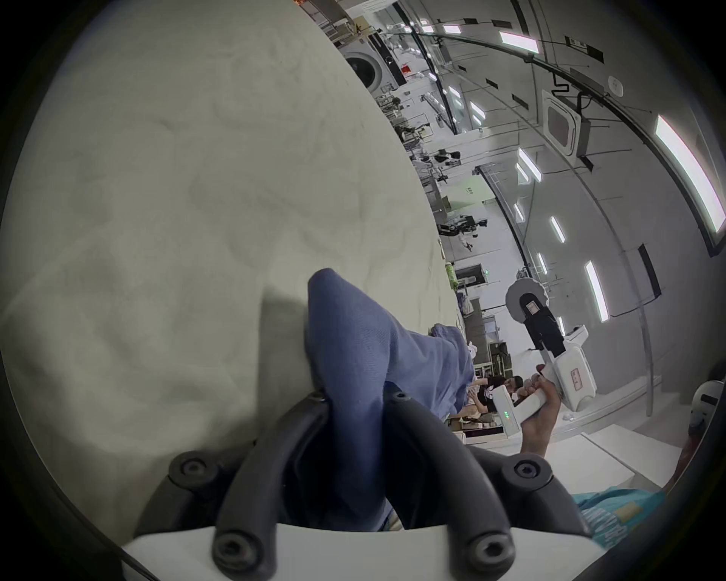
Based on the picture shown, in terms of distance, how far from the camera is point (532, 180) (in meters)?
6.218

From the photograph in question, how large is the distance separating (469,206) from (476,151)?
2.816 m

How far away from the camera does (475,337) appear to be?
3253mm

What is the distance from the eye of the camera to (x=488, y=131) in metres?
5.010

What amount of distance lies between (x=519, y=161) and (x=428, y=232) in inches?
401.97

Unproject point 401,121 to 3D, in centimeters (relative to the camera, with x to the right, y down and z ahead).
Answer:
(143.4, -649.8, 645.6)

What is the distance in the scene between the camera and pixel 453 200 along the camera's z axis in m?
5.055

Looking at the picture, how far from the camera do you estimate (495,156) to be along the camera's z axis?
553.9 cm

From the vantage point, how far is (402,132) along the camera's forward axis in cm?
667.0

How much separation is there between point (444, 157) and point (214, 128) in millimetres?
5444

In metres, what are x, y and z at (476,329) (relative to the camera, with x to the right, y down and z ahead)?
(1.914, 0.651, 3.288)

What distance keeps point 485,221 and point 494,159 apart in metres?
3.941

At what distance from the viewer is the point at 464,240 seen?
4.395 meters

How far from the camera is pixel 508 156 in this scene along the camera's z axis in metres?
5.445

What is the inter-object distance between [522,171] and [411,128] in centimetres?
513.7

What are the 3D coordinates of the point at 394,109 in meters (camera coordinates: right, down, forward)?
(1.141, -6.738, 6.062)

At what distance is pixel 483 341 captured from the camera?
10.472 ft
